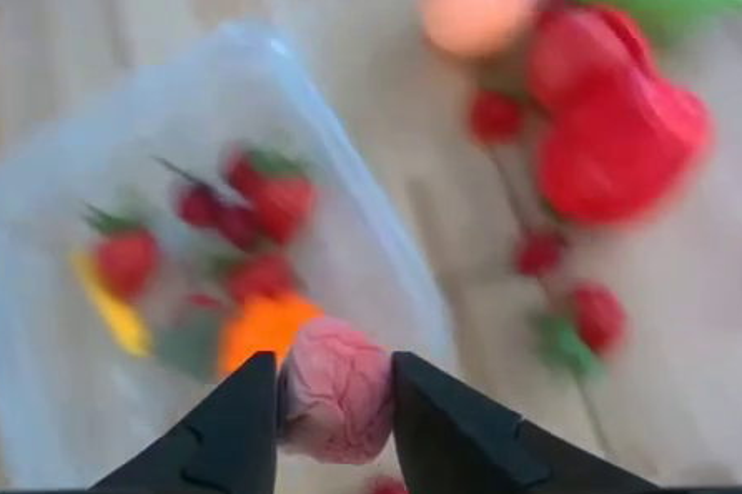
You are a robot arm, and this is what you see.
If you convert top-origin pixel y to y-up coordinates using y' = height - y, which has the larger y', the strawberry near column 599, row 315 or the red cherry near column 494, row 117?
the red cherry
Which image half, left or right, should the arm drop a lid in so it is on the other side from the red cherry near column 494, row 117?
left
